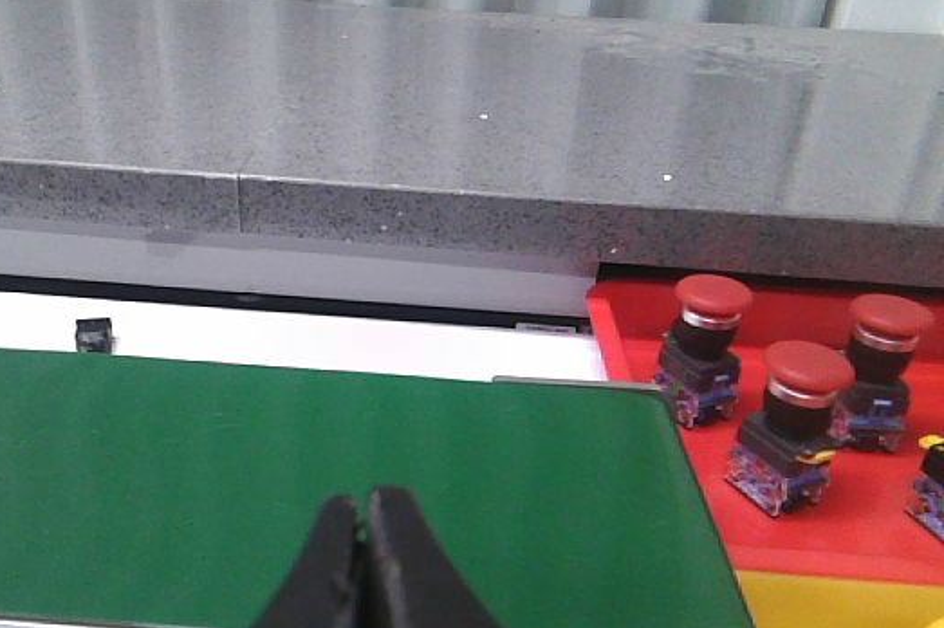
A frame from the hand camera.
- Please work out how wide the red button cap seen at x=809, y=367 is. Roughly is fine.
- The span of the red button cap seen at x=809, y=367 from edge to edge is 4 cm.
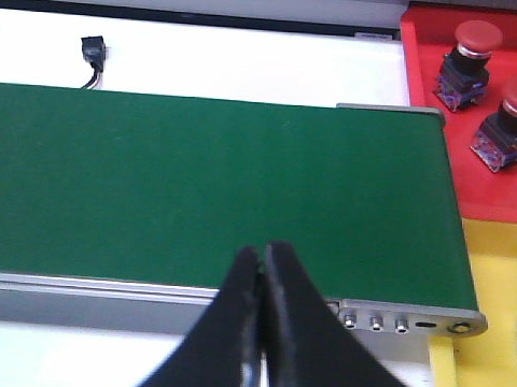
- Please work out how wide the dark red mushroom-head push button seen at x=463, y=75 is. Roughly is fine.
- The span of the dark red mushroom-head push button seen at x=463, y=75 from edge to edge is 4 cm.
